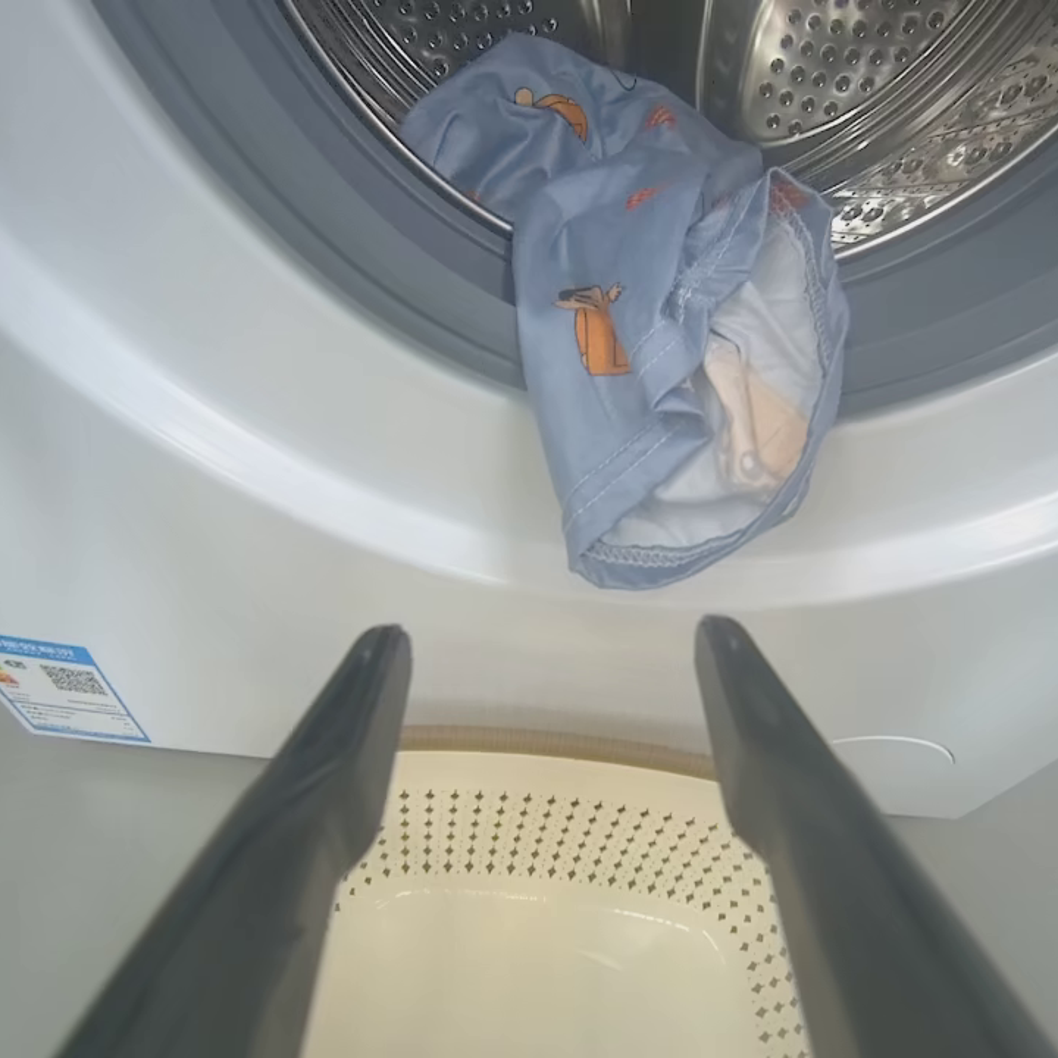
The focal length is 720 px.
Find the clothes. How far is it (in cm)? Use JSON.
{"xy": [664, 340], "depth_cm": 19.5}
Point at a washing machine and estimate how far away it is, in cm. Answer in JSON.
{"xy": [74, 440], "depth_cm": 21.8}
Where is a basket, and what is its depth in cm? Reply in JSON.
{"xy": [545, 911], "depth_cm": 39.2}
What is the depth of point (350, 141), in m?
0.221
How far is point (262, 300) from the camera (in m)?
0.201
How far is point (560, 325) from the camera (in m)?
0.207
